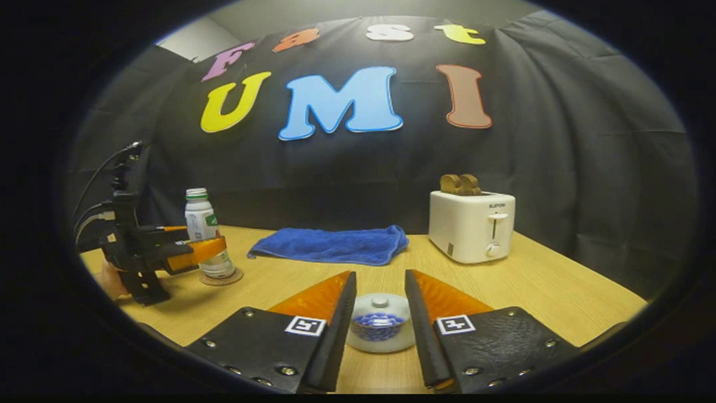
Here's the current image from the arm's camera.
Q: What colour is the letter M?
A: The letter M is blue.
Q: How much distance separates the camera from the white toaster located at (x=472, y=225), in inches?
A: 12.8
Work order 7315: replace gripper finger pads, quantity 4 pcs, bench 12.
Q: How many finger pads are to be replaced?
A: The work order calls for 4 finger pads.
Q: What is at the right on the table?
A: A toaster with bread
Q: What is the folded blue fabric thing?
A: A towel
